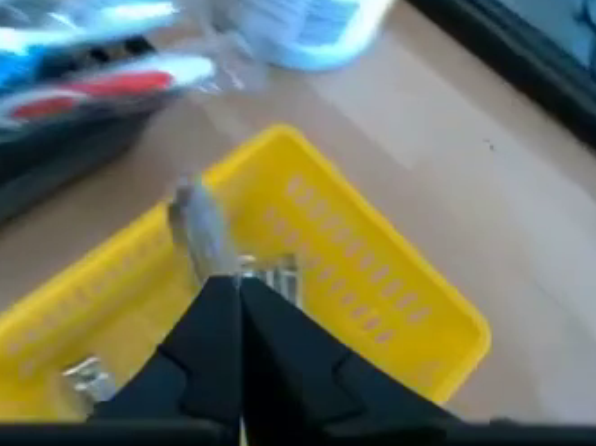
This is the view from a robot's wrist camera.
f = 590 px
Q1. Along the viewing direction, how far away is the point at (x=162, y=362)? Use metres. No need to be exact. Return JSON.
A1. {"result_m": 0.07}

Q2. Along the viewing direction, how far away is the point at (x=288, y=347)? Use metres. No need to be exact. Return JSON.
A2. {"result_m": 0.08}

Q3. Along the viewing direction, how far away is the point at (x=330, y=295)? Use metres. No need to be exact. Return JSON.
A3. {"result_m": 0.26}

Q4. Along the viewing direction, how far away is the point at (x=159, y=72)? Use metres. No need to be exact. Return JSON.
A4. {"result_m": 0.22}

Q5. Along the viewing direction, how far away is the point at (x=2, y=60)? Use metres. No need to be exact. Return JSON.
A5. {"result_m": 0.22}

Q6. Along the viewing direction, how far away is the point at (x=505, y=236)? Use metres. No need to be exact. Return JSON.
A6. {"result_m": 0.32}

